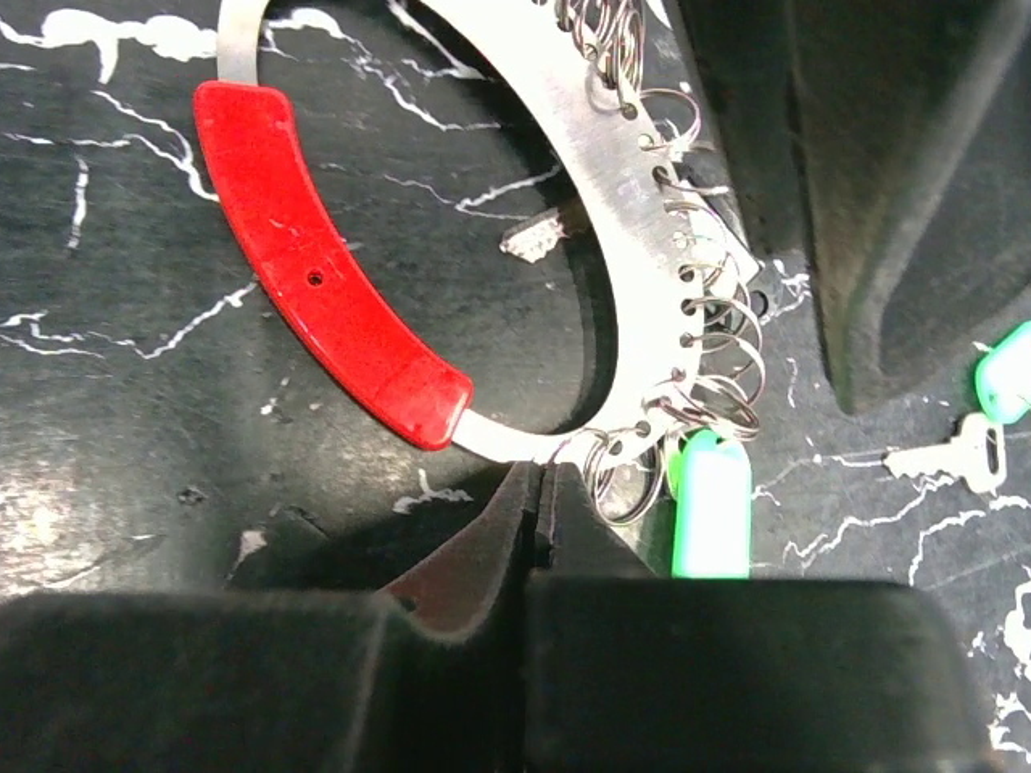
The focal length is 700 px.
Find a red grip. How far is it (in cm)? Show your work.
Pixel: (385, 366)
Edge pixels: (204, 82), (440, 448)
Apparent span = √((440 − 204)² + (448 − 82)²) = 435 px
Physical span ≈ 8.2 cm
Distance from the camera = focal length × physical span ÷ apparent span = 700 × 8.2 ÷ 435 = 13.2 cm
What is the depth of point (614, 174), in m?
0.164
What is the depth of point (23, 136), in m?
0.121
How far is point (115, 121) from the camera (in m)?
0.127
